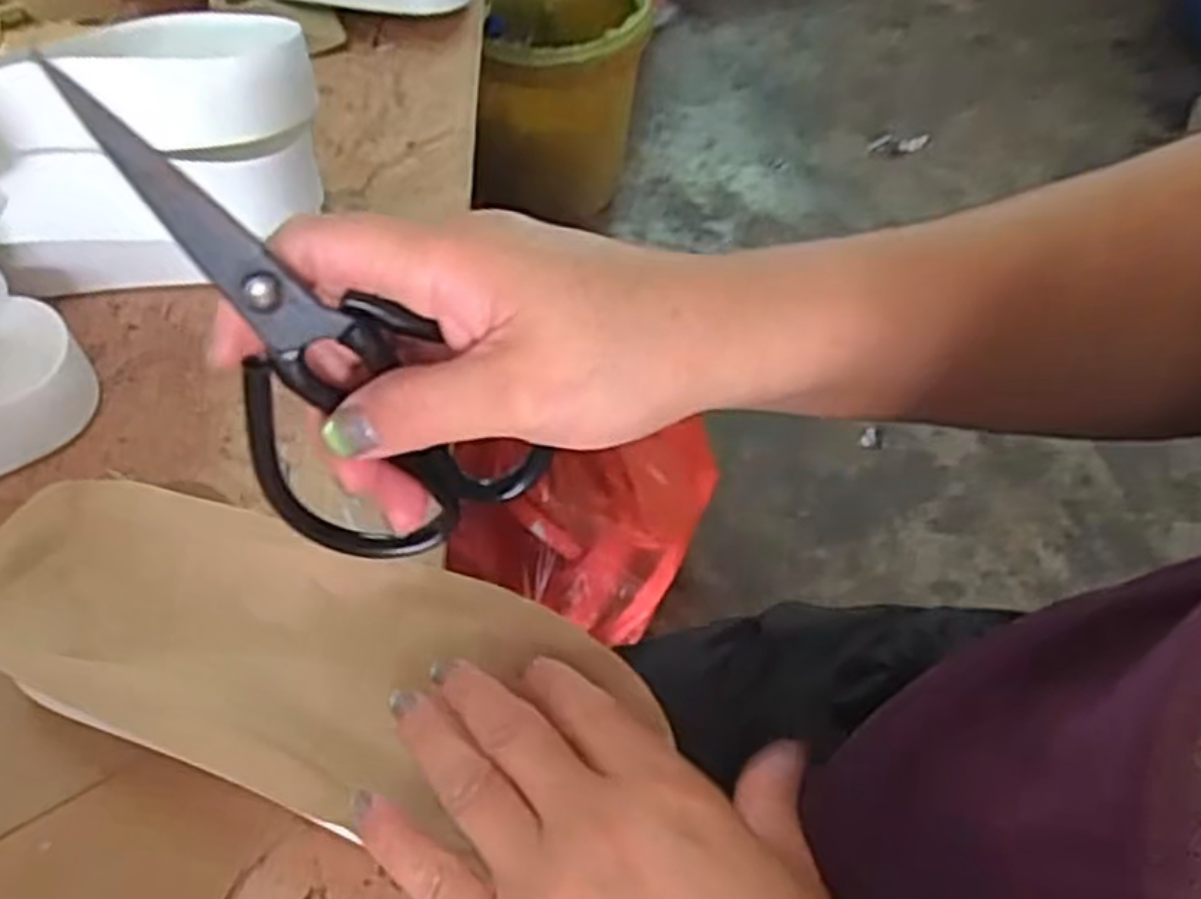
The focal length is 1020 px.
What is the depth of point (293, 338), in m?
0.28
